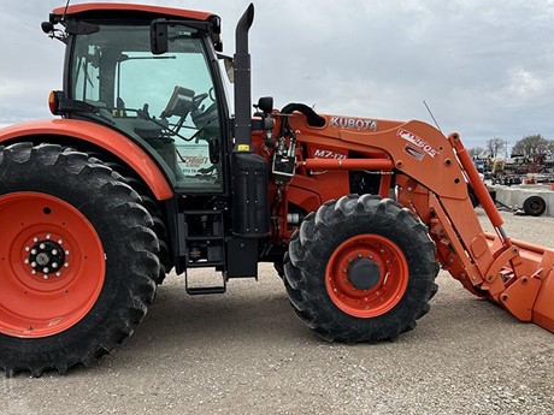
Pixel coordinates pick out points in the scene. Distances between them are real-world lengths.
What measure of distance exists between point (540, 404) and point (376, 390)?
3.26 ft

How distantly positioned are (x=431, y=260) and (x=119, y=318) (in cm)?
248

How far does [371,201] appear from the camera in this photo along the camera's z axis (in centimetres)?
413

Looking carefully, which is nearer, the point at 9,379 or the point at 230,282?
the point at 9,379

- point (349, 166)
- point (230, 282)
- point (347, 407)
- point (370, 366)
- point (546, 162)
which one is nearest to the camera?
point (347, 407)

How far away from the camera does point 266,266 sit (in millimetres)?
7654

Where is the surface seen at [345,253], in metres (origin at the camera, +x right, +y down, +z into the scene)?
(0.57, 0.38, 4.14)

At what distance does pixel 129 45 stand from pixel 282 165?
161cm

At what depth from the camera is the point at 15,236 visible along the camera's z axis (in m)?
3.76

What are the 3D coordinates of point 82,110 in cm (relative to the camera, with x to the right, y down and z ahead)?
(-159, -80, 411)

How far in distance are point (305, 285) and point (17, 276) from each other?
2214 mm

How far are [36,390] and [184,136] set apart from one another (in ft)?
7.21

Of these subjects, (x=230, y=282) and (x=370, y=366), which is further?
(x=230, y=282)

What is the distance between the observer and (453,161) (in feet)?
15.2

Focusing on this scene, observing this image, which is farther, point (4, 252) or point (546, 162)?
point (546, 162)

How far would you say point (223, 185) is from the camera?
4227 mm

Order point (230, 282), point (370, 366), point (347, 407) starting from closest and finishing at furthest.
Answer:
point (347, 407) < point (370, 366) < point (230, 282)

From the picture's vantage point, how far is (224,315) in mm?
4952

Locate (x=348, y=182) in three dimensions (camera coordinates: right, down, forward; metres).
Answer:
(0.69, -0.24, 4.79)

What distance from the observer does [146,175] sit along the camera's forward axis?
3788mm

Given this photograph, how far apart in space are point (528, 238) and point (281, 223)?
751cm

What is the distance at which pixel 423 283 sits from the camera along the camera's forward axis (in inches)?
161

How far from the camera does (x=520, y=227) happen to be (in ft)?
39.3
